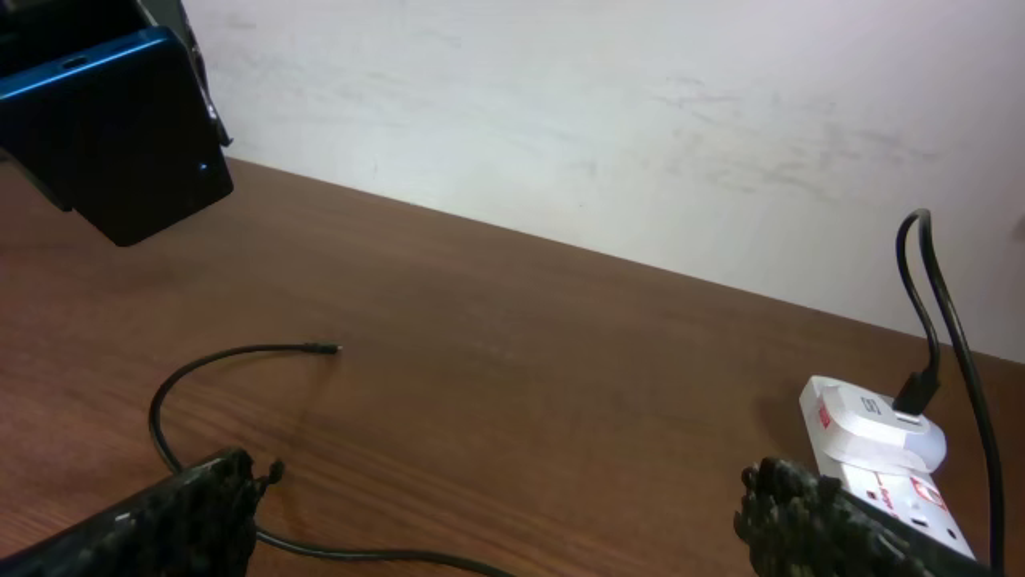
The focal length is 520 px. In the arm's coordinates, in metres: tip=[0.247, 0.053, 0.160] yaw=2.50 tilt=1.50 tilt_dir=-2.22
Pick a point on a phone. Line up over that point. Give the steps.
Phone: at (108, 119)
Where the gripper would land: below the image
Error right in the image ≈ -0.165 m
Error up in the image ≈ 0.146 m
Image right, in the arm's axes = (cos(yaw), sin(yaw)) = (cos(2.50), sin(2.50)) = (-0.801, 0.598)
Image up, in the arm's axes = (-sin(yaw), cos(yaw)) = (-0.598, -0.801)
Move = error right * image right + error up * image up = -0.165 * (-0.801, 0.598) + 0.146 * (-0.598, -0.801) = (0.045, -0.216) m
Goal = tip + move = (0.247, 0.053) + (0.045, -0.216) = (0.292, -0.163) m
Length of the move = sqrt(0.045^2 + (-0.216)^2) = 0.221 m
Lined up before moving (within 0.02 m)? 0.221 >= 0.02, so no
